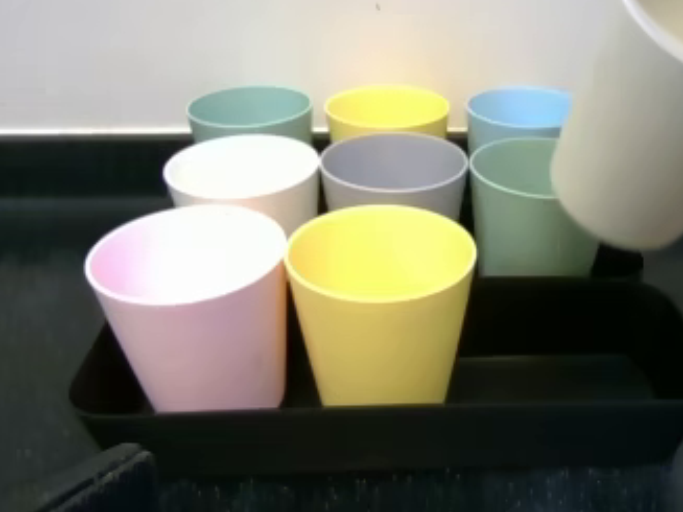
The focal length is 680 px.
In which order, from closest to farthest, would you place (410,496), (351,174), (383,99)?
(410,496)
(351,174)
(383,99)

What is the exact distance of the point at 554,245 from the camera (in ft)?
1.032

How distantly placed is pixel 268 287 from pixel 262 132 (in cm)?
16.2

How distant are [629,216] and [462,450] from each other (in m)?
0.117

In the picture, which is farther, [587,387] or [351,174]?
[351,174]

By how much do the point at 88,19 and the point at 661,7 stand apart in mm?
386

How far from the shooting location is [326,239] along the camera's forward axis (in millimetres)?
291

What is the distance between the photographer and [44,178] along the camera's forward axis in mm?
534

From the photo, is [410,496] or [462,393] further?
[462,393]

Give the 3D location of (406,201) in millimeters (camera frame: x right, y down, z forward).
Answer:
(31, -25, 318)

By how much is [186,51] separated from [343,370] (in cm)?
29.9

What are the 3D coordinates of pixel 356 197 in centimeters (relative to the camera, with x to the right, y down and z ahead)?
(0.8, -2.7, 32.6)

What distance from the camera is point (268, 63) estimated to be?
47.2cm

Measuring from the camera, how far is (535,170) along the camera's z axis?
35.9 centimetres

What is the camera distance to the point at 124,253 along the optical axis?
29.0 cm

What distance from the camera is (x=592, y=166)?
0.211 m

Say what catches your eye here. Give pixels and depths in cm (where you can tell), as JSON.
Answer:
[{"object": "matte black plastic tray", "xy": [416, 416], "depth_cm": 25.9}, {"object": "yellow cup", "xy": [381, 301]}]

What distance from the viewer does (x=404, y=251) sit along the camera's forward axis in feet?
0.975
